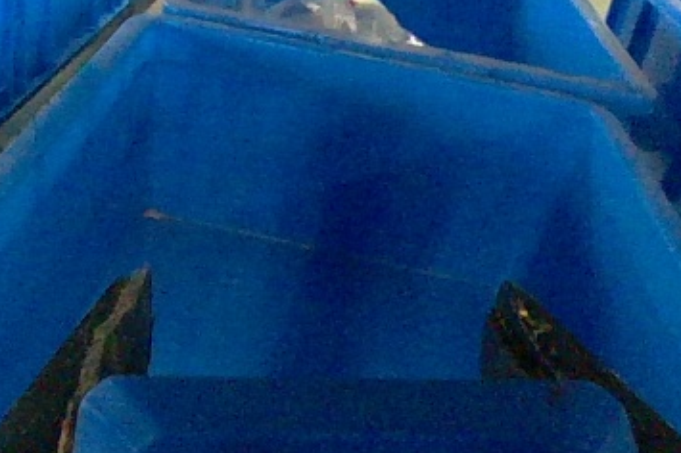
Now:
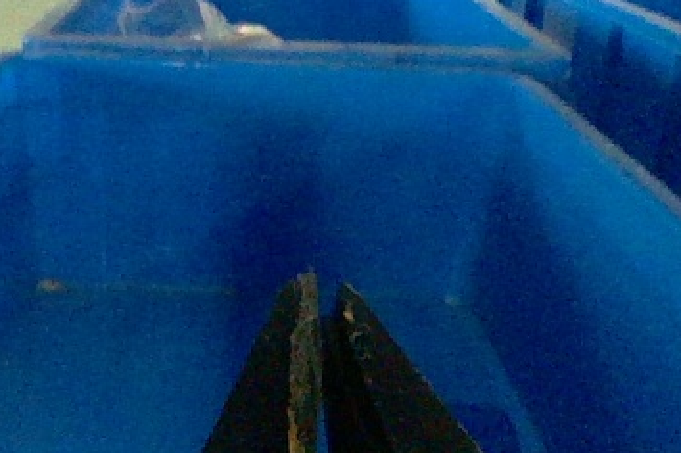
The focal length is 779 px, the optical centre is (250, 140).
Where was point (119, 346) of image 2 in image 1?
[207, 279]
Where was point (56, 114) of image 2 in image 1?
[184, 74]
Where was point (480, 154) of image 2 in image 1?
[551, 171]
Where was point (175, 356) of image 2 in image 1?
[252, 296]
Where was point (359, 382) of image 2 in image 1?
on the gripper
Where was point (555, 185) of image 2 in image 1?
[608, 217]
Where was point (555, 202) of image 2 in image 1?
[604, 232]
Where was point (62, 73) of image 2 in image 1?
[194, 41]
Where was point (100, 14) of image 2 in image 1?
out of view
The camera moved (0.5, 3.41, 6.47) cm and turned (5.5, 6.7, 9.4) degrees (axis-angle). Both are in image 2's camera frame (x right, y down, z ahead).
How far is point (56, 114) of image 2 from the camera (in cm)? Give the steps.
Same point in image 1: (184, 74)
Lens distortion: small
Without the rotation = (184, 74) rotated by (-5.5, -6.7, -9.4) degrees = (88, 168)
Disparity in y = 168 − 114 = 54 px
Pixels from centre = 168 − 140 = 28 px
Depth = (focal length × move down − pixels from centre × move ahead) / disparity = (779 × 3.41 − 28 × 6.47) / 54 = (2656.39 − 181.16) / 54 = 2475.23 / 54 = 45.8 cm
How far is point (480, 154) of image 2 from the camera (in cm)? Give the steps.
Same point in image 1: (551, 171)
Lens distortion: small
Without the rotation = (551, 171) rotated by (-5.5, -6.7, -9.4) degrees = (459, 203)
Disparity in y = 203 − 154 = 49 px
Pixels from centre = 203 − 140 = 63 px
Depth = (focal length × move down − pixels from centre × move ahead) / disparity = (779 × 3.41 − 63 × 6.47) / 49 = (2656.39 − 407.61) / 49 = 2248.78 / 49 = 45.9 cm
